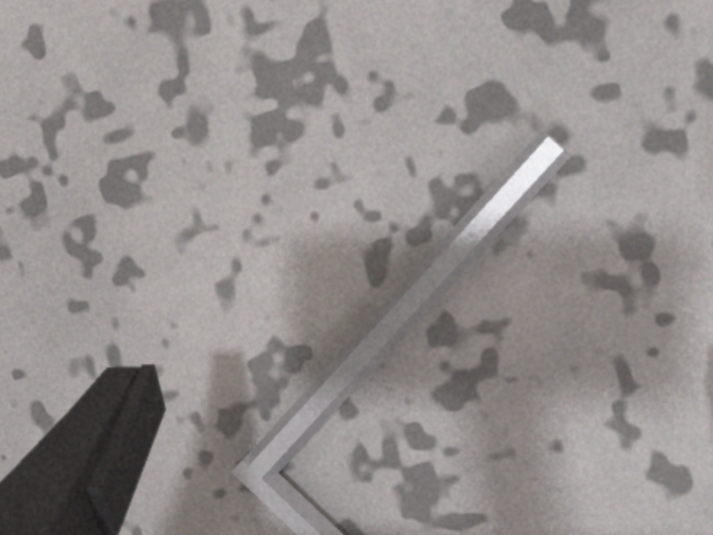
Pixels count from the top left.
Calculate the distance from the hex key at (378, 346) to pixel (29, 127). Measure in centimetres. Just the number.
7.9

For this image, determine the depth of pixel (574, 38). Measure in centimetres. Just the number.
11.7

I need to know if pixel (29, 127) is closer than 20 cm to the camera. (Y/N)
Y

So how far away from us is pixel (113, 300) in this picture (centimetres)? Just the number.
14.0

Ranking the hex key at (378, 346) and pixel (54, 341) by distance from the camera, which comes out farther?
pixel (54, 341)

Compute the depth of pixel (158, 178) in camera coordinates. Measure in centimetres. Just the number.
13.6

